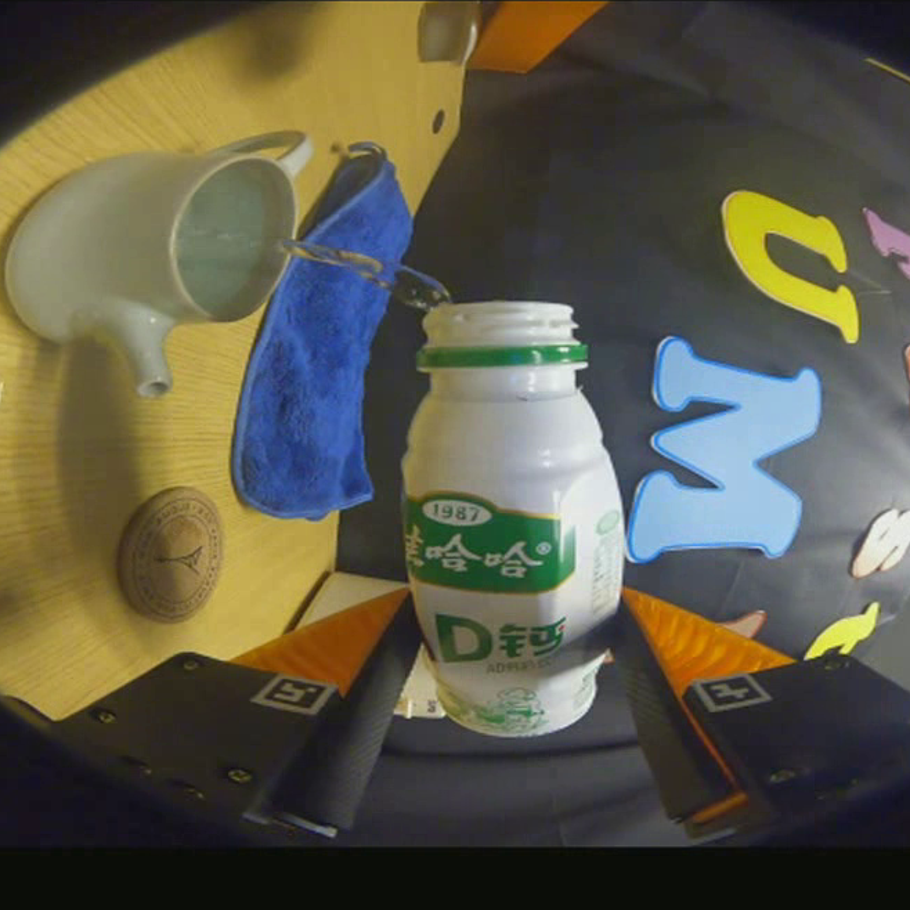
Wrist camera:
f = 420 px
<question>Could you tell me the width of the bottle at pixel column 511, row 481?</question>
<answer>roughly 56 mm</answer>
<question>What's the distance from my viewpoint to the bottle at pixel column 511, row 481?</question>
<answer>About 91 mm from the camera.</answer>
